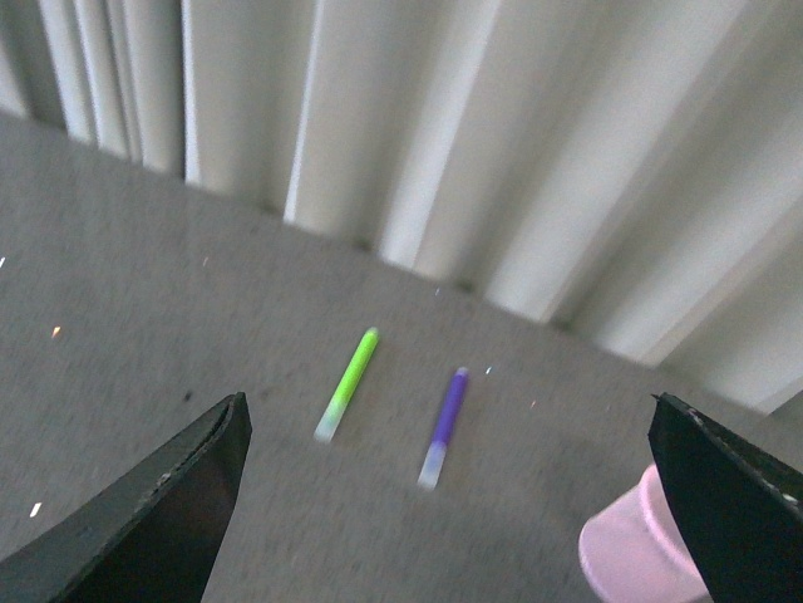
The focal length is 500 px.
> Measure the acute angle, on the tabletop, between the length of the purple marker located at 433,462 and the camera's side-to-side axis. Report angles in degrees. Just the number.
72
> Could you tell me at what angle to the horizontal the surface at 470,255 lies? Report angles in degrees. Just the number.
88
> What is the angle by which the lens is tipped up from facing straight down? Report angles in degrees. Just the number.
50
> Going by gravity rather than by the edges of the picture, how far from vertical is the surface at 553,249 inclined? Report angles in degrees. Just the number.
3
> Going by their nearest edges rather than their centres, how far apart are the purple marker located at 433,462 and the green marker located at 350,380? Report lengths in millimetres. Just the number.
81
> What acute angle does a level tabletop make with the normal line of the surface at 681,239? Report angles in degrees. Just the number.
1
